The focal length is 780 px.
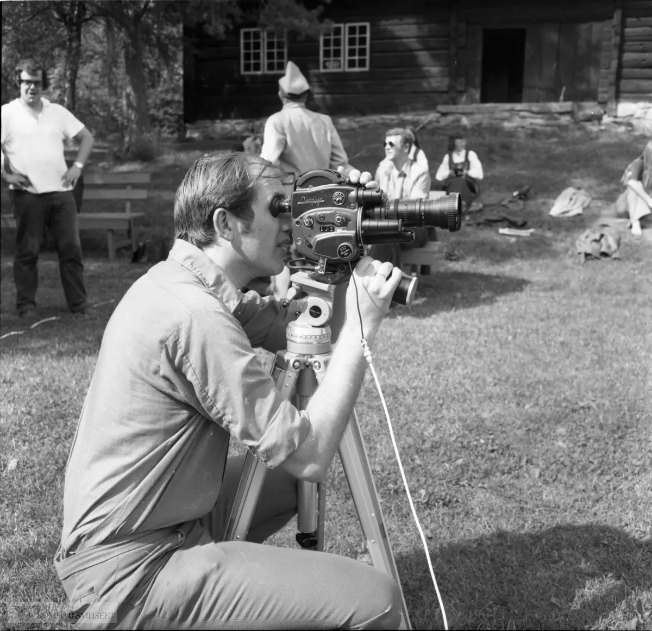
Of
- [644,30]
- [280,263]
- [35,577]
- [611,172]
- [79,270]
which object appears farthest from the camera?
[644,30]

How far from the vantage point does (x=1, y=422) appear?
4.30 m

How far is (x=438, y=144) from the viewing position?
1653cm

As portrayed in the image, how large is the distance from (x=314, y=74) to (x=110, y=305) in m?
13.9

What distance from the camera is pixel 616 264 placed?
922 cm

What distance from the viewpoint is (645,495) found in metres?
3.61

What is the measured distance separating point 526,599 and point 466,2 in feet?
59.5

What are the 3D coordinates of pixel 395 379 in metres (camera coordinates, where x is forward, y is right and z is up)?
(5.06, 0.45, -0.42)

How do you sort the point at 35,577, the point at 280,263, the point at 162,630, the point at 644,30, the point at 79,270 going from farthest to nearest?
the point at 644,30 > the point at 79,270 > the point at 35,577 > the point at 280,263 > the point at 162,630

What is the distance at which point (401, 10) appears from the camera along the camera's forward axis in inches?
754

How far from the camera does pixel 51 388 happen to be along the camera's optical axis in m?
4.82

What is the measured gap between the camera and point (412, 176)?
8.00 meters

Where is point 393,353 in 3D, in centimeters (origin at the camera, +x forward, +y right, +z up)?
(569, 49, -27)

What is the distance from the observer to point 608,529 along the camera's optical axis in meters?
3.34

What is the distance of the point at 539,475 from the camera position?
3811mm

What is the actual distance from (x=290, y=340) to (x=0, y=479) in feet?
7.06

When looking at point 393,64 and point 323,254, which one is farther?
point 393,64

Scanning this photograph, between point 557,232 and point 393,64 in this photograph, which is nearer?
point 557,232

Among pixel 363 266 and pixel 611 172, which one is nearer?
pixel 363 266

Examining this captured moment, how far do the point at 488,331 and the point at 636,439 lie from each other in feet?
7.19

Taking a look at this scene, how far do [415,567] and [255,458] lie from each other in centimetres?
121

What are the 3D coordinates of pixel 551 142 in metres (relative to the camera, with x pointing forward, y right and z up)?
(16.28, 4.73, 3.62)

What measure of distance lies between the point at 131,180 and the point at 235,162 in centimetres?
1039
